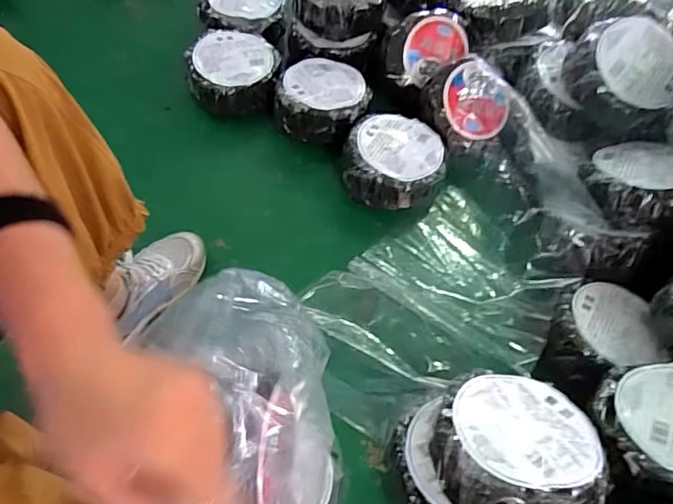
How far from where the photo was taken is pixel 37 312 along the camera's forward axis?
26.7 centimetres

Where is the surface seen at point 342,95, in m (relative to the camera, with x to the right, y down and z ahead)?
(0.010, -0.286, 0.977)

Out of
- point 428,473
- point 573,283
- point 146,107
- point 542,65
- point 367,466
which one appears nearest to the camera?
point 428,473

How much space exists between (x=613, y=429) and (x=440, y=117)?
1.856ft

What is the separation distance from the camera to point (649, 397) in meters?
0.670

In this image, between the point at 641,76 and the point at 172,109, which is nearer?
the point at 641,76

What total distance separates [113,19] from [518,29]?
2.798ft

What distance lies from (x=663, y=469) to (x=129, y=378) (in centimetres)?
60.8

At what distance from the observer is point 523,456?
1.812ft

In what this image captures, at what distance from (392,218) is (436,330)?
0.697 feet

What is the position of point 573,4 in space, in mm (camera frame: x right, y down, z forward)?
(564, -592, 1311)

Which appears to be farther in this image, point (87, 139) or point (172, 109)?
point (172, 109)

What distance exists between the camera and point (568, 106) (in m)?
0.929

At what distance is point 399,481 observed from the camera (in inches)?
26.23

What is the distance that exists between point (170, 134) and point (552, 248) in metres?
0.721

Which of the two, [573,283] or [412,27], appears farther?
[412,27]

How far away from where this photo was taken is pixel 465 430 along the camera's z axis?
1.903 feet

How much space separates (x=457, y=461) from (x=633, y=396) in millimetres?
262

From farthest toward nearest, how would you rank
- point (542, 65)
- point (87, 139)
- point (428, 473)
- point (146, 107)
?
point (146, 107), point (542, 65), point (428, 473), point (87, 139)

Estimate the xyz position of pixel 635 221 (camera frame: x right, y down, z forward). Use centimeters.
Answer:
(43.7, -4.5, 81.0)

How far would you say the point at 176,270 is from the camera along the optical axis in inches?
30.39

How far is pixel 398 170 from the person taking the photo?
2.975 feet

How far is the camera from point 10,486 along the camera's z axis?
274 mm
